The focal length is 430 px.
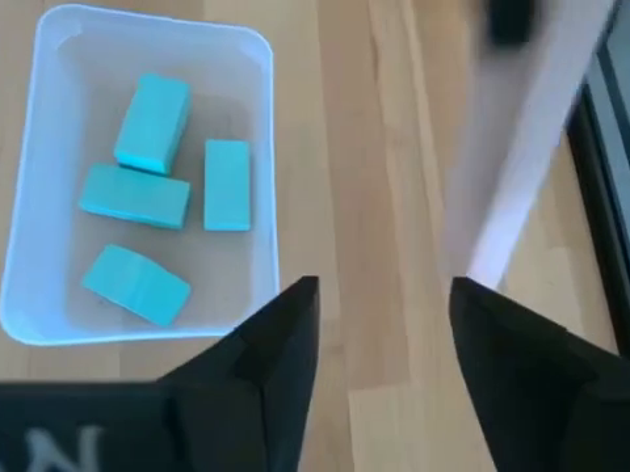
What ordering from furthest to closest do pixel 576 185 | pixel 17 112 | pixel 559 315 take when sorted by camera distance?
pixel 576 185, pixel 559 315, pixel 17 112

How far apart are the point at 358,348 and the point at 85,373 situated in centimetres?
17.2

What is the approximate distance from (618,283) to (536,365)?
1.219ft

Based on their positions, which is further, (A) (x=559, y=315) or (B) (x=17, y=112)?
(A) (x=559, y=315)

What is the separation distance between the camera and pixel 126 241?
11.21 inches

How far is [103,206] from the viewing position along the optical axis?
0.272m

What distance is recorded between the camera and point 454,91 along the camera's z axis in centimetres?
39.3

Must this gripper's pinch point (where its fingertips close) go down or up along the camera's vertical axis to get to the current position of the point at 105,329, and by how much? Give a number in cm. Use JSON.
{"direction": "down", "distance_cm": 3.9}

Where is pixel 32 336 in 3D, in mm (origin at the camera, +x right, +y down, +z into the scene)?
(-131, 47, 204)

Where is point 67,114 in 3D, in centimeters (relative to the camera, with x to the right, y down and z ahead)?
(-15.5, -7.6, 27.5)

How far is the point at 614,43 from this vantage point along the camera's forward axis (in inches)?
69.47

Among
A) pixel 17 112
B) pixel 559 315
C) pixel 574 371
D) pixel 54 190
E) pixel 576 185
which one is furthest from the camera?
pixel 576 185

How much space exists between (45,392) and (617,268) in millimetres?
434

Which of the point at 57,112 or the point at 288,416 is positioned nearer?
the point at 288,416

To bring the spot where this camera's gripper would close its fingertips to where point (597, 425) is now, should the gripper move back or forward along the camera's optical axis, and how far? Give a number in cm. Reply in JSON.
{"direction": "back", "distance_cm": 5.6}

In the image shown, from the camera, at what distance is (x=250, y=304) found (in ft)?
0.957

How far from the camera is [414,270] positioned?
328 mm

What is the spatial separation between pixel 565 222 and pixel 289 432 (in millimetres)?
382

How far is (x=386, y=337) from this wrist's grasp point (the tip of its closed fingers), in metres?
0.210

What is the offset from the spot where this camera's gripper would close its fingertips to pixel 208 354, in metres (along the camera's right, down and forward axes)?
(-0.034, 0.001, -0.039)

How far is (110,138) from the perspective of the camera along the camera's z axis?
0.977 ft

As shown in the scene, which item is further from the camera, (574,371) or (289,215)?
(289,215)

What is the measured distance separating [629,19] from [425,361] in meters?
2.314

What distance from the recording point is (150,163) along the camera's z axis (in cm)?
27.6

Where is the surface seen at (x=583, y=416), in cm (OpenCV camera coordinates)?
(3.7, 2.5, 5.6)

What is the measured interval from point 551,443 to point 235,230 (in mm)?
253

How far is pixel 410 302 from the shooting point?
320mm
